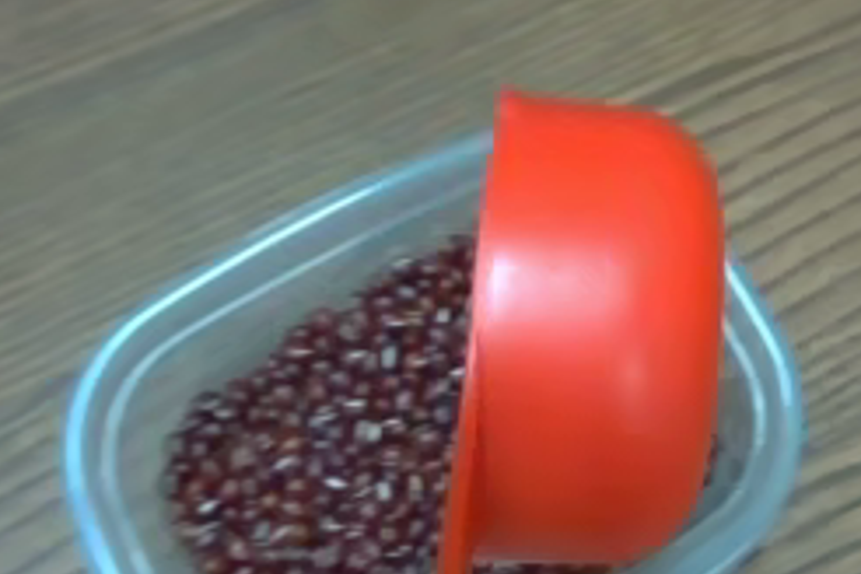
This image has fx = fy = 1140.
Teleop here, how wide is the scoop so I can set the jaws?
Options: 17 millimetres | 11 millimetres | 28 millimetres
Answer: 28 millimetres
wondering how long the scoop is
Options: 13 millimetres | 53 millimetres | 27 millimetres | 7 millimetres
Answer: 53 millimetres
how far away is the scoop from the camera in this shot
Options: 369 millimetres | 651 millimetres | 209 millimetres | 119 millimetres
Answer: 119 millimetres
